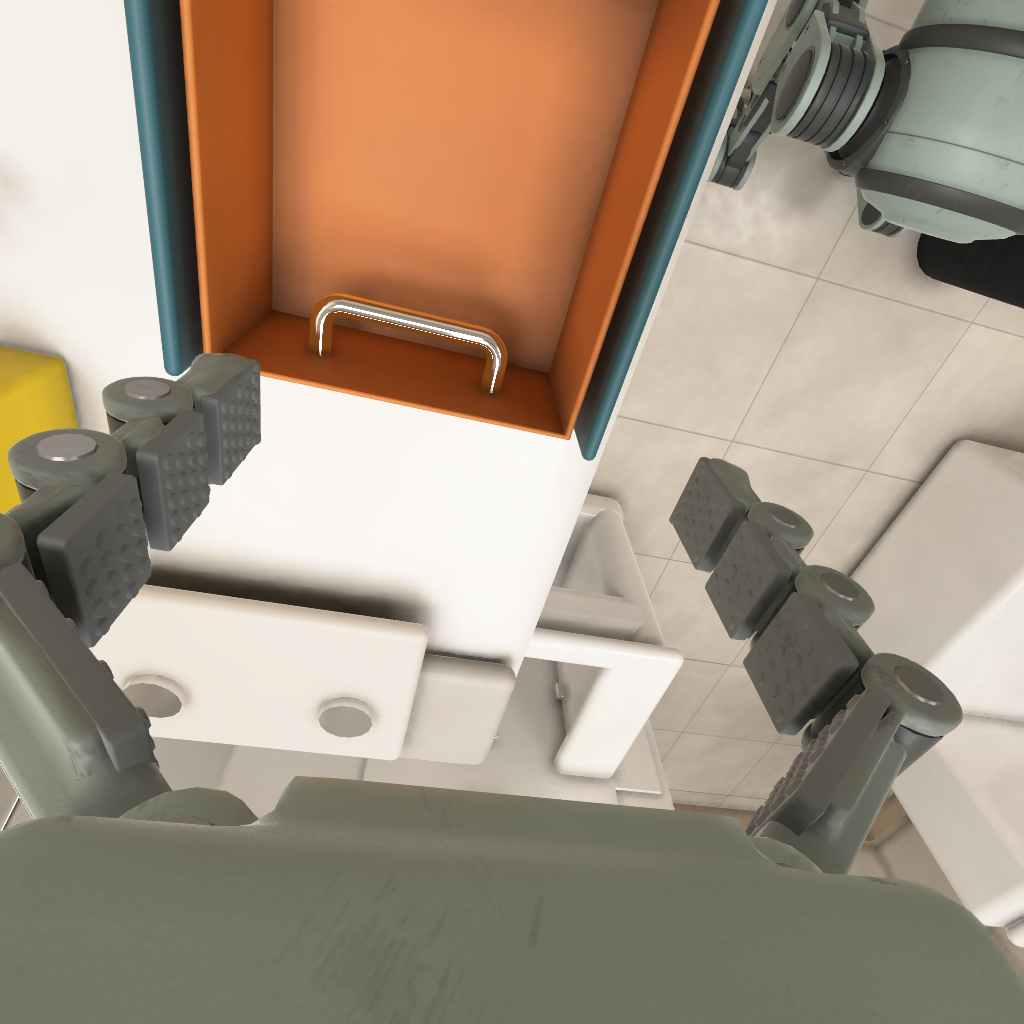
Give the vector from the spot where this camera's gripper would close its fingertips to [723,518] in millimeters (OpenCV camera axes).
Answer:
(60, 19, -12)

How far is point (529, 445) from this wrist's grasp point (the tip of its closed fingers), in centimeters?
28.1

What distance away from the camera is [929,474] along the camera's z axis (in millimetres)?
1481

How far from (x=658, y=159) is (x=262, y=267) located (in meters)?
0.225

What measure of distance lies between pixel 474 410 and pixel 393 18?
196mm

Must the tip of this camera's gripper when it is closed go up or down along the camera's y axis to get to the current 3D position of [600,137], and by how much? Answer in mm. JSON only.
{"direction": "up", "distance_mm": 191}

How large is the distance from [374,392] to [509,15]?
0.199 metres

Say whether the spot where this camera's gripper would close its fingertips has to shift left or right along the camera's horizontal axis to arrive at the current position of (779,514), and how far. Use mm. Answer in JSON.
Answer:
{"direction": "right", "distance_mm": 71}

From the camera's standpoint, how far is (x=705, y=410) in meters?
1.347

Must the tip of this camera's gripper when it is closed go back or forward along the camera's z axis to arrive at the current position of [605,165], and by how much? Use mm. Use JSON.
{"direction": "forward", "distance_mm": 163}

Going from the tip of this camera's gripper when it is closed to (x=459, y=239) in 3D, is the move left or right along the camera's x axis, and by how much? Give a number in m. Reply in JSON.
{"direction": "left", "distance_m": 0.025}

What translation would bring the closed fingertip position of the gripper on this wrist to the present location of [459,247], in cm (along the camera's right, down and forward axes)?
(-2.5, -14.3, 18.5)

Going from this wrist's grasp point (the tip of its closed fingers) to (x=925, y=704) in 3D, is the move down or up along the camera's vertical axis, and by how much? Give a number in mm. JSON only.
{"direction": "down", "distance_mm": 48}

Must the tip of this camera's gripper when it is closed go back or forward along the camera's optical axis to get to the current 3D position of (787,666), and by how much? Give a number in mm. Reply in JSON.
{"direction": "back", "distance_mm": 42}

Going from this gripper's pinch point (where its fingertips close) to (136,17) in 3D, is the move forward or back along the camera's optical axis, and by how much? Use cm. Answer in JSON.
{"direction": "forward", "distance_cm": 4.2}

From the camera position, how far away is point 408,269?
339 millimetres

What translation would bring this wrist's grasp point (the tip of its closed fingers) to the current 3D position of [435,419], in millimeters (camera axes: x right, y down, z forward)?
(-50, -52, 263)

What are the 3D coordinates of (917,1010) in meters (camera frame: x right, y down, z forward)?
(0.029, 0.036, 0.039)

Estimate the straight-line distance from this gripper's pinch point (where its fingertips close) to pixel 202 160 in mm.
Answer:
194

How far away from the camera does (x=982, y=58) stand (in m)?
0.532
